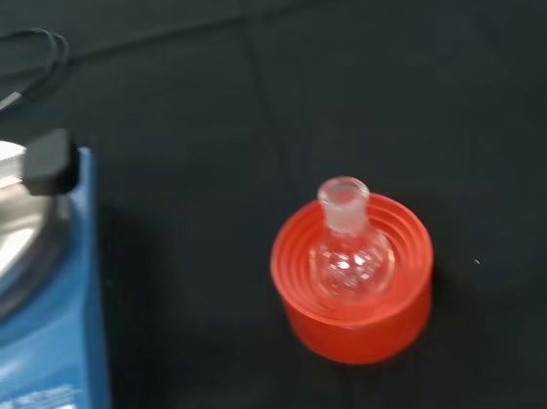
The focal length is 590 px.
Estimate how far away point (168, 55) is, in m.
0.603
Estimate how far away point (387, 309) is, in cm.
33.4
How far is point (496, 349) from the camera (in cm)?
35.5
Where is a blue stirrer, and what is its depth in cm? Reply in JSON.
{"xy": [59, 330], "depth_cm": 33.6}
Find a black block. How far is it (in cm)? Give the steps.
Pixel: (50, 160)
Opposite edges: (22, 162), (78, 162)
Apparent size = 78 - 22 = 56 px
Actual size ~ 3.2 cm
Distance = focal length * actual size / apparent size = 590 * 3.2 / 56 = 33.7 cm
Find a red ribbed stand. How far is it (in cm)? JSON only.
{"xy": [357, 339], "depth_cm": 33.6}
